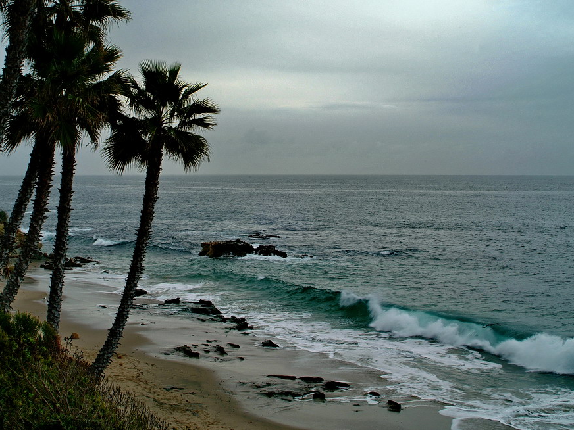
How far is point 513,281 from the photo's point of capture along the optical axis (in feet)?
115

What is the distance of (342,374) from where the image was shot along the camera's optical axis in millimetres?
17913

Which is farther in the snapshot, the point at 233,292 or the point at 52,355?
the point at 233,292

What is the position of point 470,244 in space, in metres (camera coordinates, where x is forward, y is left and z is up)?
(52.39, -19.35, -3.17)

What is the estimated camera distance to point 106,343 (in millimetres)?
12733

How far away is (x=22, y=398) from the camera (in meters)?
7.91

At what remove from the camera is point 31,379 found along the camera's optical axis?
870 centimetres

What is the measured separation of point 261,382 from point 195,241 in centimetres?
4021

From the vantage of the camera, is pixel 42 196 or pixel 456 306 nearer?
pixel 42 196

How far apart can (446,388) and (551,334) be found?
8.91 m

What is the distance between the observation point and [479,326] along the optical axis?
80.5 feet

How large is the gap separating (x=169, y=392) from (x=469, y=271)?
29.3 m

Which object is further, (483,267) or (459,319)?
(483,267)

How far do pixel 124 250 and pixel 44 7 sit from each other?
4167 cm

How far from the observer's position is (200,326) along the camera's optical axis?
24278 millimetres

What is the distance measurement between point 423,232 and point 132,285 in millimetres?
54370

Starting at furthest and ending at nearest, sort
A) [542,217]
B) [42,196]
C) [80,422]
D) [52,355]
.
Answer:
[542,217] → [42,196] → [52,355] → [80,422]

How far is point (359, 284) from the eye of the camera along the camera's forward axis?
3413 centimetres

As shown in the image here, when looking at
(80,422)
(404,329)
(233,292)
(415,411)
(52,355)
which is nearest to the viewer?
(80,422)

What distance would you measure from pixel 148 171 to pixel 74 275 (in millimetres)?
28206

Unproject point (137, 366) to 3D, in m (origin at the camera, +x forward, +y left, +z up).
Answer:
(17.67, 5.42, -5.50)

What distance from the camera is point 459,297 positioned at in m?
30.8

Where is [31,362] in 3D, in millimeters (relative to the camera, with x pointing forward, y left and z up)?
(9221, 4859, -2808)
